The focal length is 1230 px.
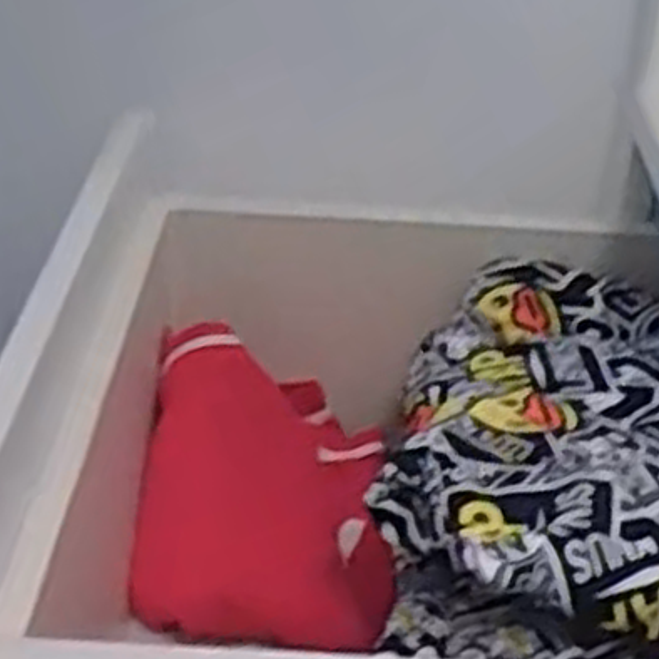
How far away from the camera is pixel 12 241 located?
36.52 inches

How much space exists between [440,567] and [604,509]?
5.07 inches

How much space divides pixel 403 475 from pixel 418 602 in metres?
0.072

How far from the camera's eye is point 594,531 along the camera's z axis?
59.1 centimetres

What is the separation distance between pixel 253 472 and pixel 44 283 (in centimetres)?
29.6

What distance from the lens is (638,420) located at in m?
0.704

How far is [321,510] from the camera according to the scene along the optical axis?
87.8 cm

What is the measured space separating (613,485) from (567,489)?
0.023 m

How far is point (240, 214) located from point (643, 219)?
298mm

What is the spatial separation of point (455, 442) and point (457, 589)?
0.082m

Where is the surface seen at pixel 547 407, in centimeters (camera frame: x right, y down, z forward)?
(12.5, 4.4, 69.7)

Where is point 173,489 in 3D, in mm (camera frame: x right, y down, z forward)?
(-110, 112, 867)

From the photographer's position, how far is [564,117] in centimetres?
115.6

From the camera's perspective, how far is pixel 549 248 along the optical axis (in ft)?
2.885

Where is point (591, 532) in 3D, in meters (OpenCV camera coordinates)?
(0.126, 0.098, 0.590)

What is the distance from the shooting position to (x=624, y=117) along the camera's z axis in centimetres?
87.2

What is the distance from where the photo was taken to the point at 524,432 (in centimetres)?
67.2

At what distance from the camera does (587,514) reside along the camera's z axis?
599mm
